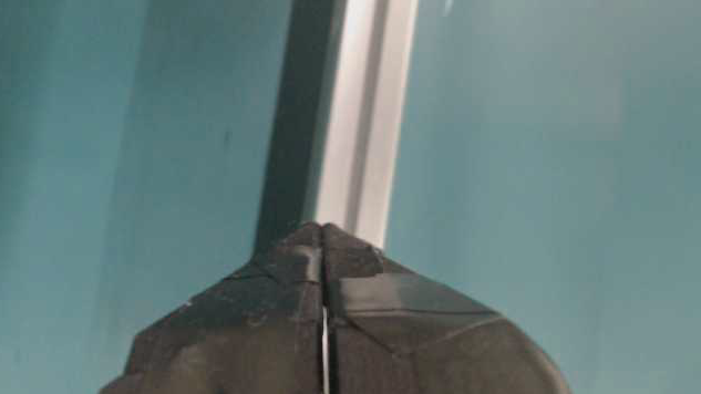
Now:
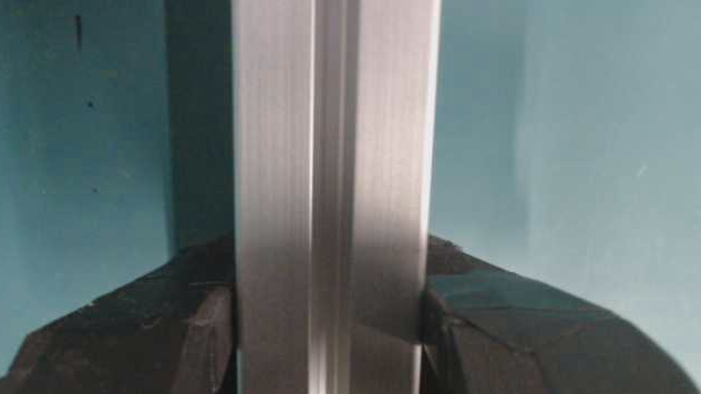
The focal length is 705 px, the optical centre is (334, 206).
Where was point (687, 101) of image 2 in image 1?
[498, 199]
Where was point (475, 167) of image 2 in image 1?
[403, 215]
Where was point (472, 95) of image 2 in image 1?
[404, 182]
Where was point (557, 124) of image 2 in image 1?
[441, 201]
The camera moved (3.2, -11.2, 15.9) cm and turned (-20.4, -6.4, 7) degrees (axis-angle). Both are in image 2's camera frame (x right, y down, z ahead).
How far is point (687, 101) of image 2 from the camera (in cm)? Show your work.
In image 1: (498, 199)
Lens distortion: small
Corrected for the turn = (498, 199) rotated by (20.4, 6.4, -7) degrees = (582, -97)
Disparity in y = -97 − 101 = -198 px
Pixels from centre = -97 − 206 = -303 px
Depth = (focal length × move down − pixels from centre × move ahead) / disparity = (705 × (-11.2) − (-303) × 15.9) / (-198) = (-7896 − (-4817.7)) / (-198) = -3078.3 / (-198) = 15.5 cm
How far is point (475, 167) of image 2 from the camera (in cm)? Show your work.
In image 1: (403, 215)
Lens distortion: small
Corrected for the turn = (403, 215) rotated by (20.4, 6.4, -7) degrees = (476, -63)
Disparity in y = -63 − 167 = -230 px
Pixels from centre = -63 − 206 = -269 px
Depth = (focal length × move down − pixels from centre × move ahead) / disparity = (705 × (-11.2) − (-269) × 15.9) / (-230) = (-7896 − (-4277.1)) / (-230) = -3618.9 / (-230) = 15.7 cm
